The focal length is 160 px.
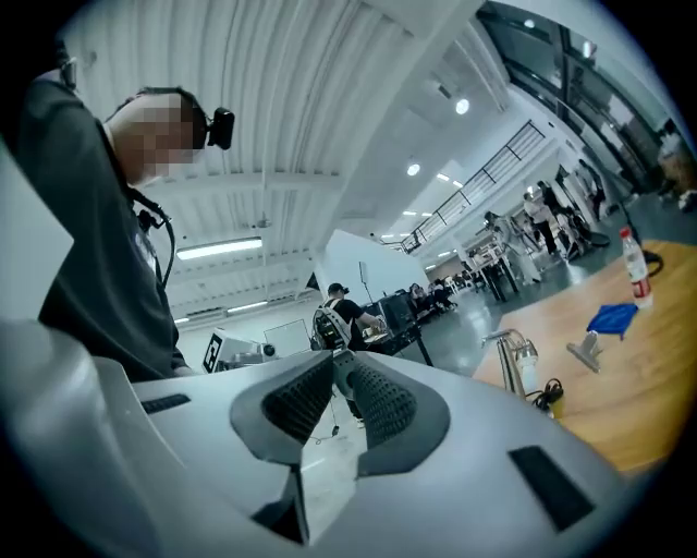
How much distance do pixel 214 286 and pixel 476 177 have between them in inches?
332.56

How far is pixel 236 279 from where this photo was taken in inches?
135.08

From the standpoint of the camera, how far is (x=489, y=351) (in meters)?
0.551

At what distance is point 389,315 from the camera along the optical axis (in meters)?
3.572

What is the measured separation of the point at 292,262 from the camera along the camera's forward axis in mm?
3431

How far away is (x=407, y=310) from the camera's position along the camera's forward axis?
12.487 ft

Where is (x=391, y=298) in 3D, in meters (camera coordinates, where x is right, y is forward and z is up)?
(1.062, 3.834, -0.545)

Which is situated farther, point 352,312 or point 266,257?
point 266,257

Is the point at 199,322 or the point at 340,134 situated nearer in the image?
the point at 340,134

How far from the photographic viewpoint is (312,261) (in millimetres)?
3666

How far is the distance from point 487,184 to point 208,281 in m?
8.389

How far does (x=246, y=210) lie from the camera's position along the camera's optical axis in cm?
191.2

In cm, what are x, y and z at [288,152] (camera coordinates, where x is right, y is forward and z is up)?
(-62.3, 144.6, 130.2)

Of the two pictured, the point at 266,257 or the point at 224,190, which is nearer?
the point at 224,190

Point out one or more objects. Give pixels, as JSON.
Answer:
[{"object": "lamp", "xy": [512, 355]}]

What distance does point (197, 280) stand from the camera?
8.316ft

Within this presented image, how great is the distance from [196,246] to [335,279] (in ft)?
7.818

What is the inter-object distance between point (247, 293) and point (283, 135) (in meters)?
4.098
